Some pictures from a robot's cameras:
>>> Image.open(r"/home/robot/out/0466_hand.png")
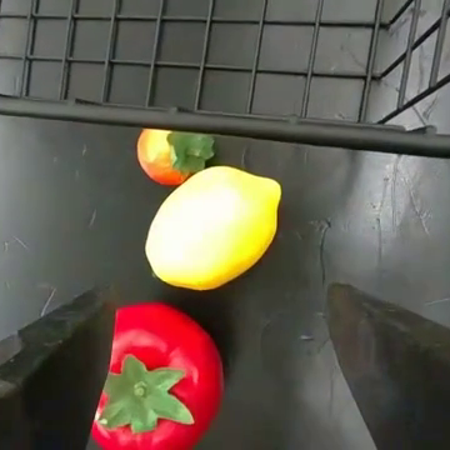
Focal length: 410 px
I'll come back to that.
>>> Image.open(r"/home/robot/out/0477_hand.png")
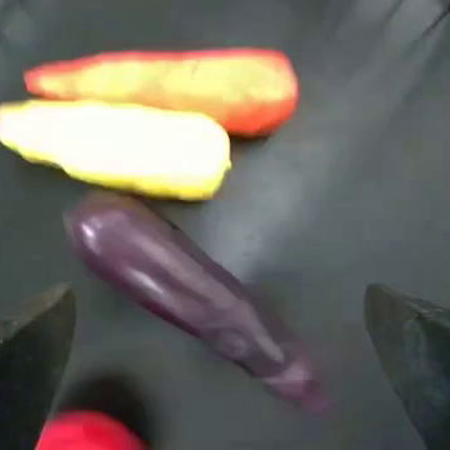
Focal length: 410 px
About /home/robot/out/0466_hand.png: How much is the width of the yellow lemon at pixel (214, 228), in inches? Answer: 2.1 in.
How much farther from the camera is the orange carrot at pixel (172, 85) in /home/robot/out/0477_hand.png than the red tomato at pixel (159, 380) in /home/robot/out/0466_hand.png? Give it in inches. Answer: 1.3 in.
